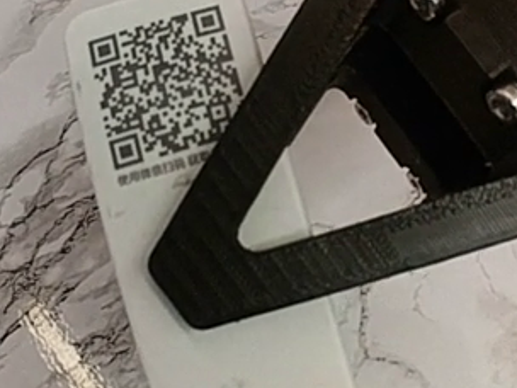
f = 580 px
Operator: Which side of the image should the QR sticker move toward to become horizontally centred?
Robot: right
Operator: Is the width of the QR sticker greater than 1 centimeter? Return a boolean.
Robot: true
